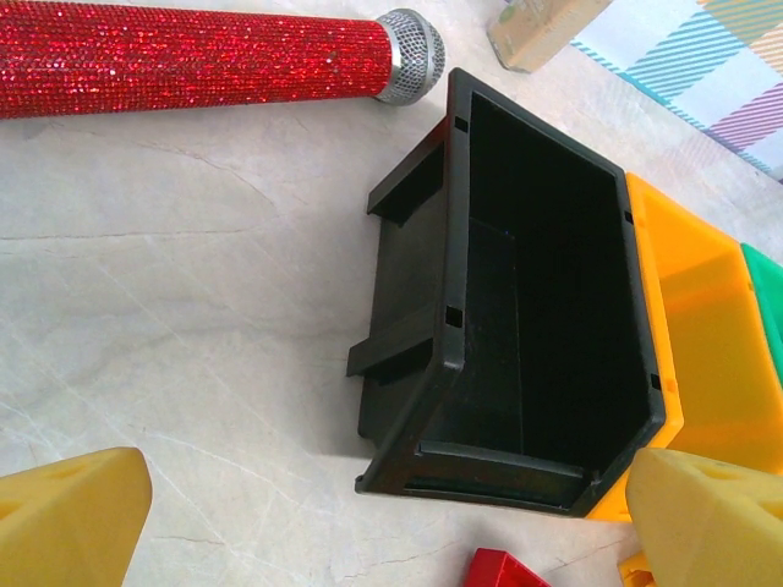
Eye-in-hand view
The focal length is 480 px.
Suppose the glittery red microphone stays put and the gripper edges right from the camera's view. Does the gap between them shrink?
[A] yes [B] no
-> [B]
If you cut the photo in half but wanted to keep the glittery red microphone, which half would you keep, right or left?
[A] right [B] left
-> [B]
